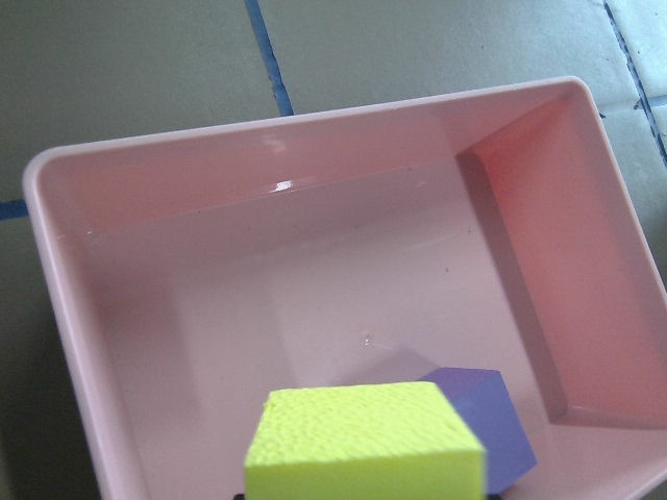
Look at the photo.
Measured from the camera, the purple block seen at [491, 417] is twenty-eight centimetres away.
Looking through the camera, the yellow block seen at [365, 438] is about ten centimetres away.
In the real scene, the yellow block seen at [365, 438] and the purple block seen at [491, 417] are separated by twenty-one centimetres, point to point.
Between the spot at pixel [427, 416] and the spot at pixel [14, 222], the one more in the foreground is the spot at pixel [427, 416].
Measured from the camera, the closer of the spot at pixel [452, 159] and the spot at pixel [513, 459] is the spot at pixel [513, 459].
